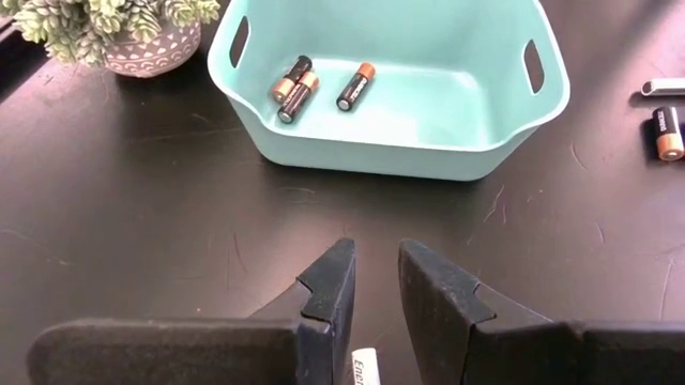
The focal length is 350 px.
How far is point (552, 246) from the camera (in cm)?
22.2
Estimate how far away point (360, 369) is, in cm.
18.6
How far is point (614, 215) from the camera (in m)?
0.235
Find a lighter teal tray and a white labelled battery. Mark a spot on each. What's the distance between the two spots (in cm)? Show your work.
Lighter teal tray: at (451, 108), depth ≈ 28.3 cm
White labelled battery: at (365, 363), depth ≈ 18.8 cm
Difference across the image ≈ 17.9 cm
Depth difference = 28.3 - 18.8 = 9.5 cm
Straight-line distance = sqrt(difference across the image^2 + depth difference^2) = sqrt(17.9^2 + 9.5^2) = 20.3 cm
